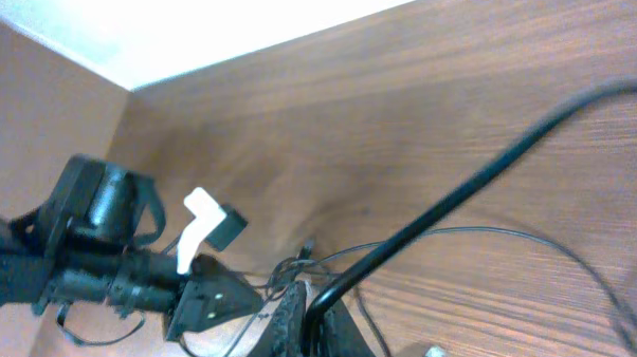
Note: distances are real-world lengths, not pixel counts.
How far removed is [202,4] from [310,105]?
0.874 ft

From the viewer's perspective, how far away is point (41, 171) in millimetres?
795

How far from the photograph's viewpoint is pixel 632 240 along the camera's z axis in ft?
0.896

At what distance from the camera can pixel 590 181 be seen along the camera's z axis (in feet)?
0.988

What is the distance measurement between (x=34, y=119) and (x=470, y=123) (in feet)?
3.050

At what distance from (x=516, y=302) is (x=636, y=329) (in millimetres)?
76

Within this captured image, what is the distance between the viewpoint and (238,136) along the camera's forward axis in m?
0.606

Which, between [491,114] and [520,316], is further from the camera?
[491,114]

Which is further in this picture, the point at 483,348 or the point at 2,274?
the point at 483,348

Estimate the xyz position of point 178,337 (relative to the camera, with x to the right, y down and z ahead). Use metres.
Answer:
(-0.128, 0.146, 0.313)

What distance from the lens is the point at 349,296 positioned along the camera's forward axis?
0.389 meters

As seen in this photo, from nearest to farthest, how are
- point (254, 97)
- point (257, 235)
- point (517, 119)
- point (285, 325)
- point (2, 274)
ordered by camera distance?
point (285, 325) → point (2, 274) → point (517, 119) → point (257, 235) → point (254, 97)

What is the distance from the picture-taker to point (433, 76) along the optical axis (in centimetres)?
42.6

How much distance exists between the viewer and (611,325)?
0.867ft

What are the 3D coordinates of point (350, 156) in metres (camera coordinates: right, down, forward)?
(0.043, -0.029, 0.456)

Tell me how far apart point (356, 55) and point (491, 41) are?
0.188 meters

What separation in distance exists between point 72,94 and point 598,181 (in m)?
1.046

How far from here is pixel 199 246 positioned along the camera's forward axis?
56.2cm

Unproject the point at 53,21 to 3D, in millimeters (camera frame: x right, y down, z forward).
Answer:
(-572, -339, 725)

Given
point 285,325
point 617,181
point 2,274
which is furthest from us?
point 617,181

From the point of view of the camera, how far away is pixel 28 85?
78.2 cm

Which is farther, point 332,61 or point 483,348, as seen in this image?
point 332,61

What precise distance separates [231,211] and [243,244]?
18.1 centimetres
